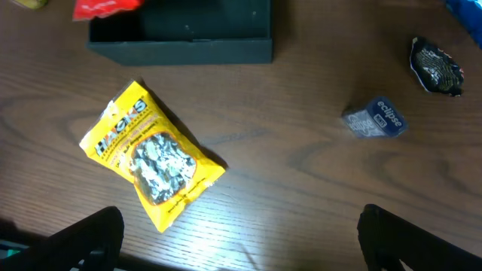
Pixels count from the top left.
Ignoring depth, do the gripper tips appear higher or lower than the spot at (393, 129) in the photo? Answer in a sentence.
In the photo, the gripper tips appear lower than the spot at (393, 129).
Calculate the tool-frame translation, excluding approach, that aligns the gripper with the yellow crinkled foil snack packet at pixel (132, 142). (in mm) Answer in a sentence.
To center the yellow crinkled foil snack packet at pixel (132, 142) on the tool axis, the gripper moves 131 millimetres left and 62 millimetres down.
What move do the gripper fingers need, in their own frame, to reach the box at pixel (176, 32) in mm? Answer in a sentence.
That's 85 millimetres left, 60 millimetres up and 279 millimetres forward.
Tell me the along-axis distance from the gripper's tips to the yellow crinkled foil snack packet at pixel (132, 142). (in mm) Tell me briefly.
About 194 millimetres.
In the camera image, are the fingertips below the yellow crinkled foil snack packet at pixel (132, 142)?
Yes.
